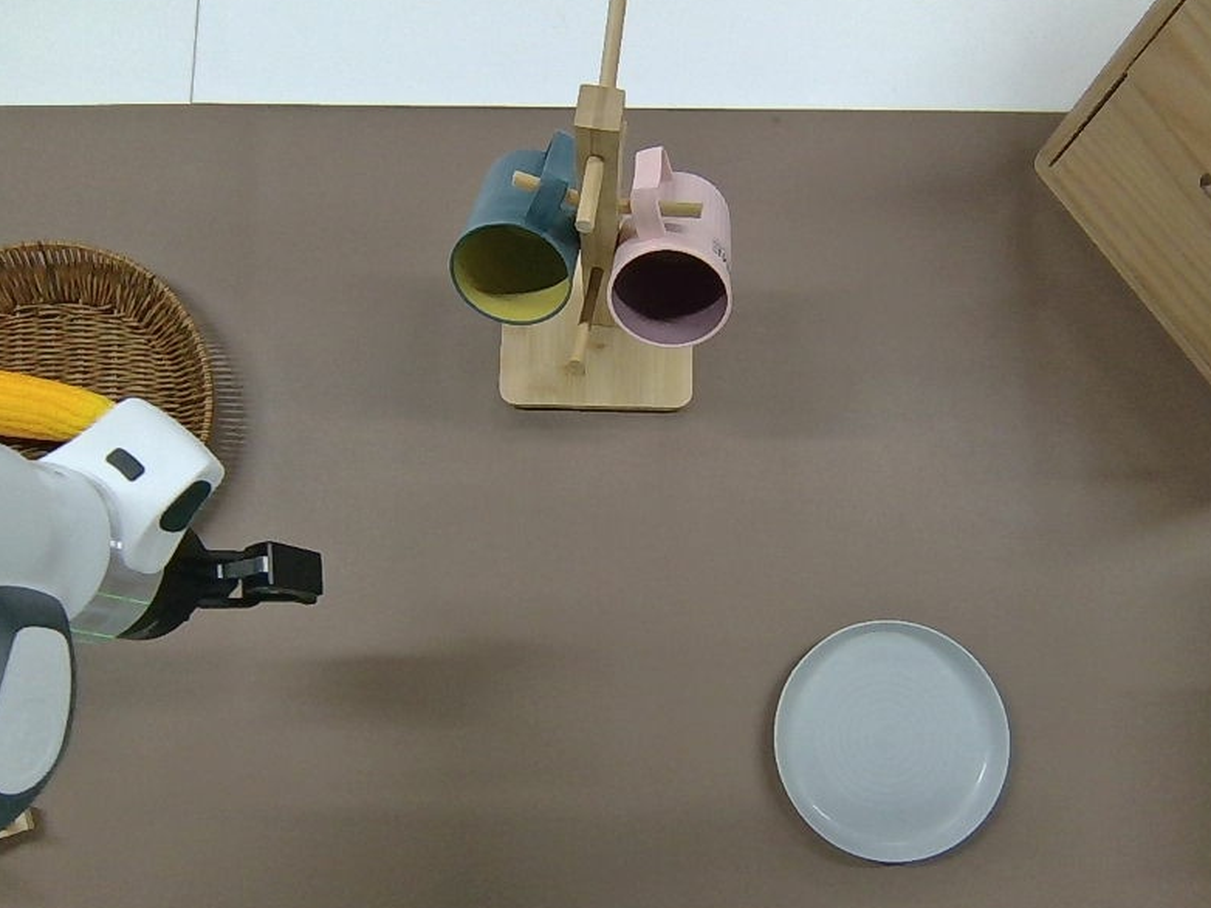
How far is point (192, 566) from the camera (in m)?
0.597
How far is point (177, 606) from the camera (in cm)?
59.2
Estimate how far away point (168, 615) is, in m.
0.590
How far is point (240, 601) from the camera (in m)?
0.654
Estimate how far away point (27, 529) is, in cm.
45.7
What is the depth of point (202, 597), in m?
0.609
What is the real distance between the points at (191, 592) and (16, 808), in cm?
17.3
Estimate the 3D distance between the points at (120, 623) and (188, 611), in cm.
5.6
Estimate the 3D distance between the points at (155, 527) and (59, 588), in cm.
5.9
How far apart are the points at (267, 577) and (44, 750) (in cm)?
18.3
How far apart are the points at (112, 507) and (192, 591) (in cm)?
8.8
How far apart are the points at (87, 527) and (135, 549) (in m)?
0.029
